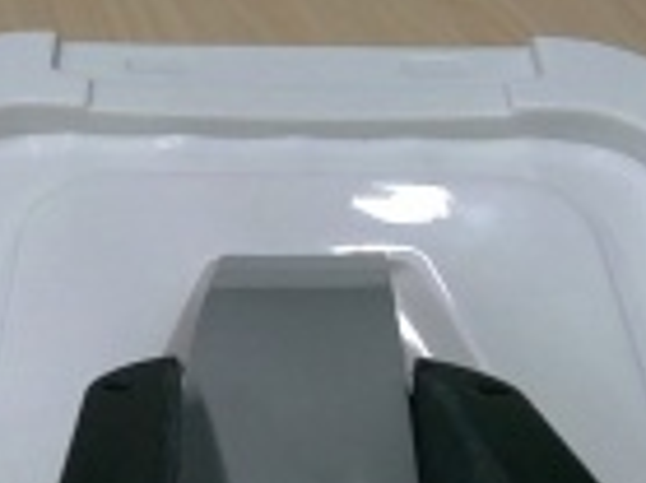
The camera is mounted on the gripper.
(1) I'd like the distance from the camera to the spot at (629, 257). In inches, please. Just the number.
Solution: 8.0
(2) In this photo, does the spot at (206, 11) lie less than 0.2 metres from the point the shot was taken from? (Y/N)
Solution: N.
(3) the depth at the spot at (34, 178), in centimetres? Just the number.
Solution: 19.4
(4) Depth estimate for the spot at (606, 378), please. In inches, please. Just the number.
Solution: 7.4
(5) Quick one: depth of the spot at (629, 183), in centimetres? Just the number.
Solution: 21.3
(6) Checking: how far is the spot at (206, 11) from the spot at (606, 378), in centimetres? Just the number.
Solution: 28.4
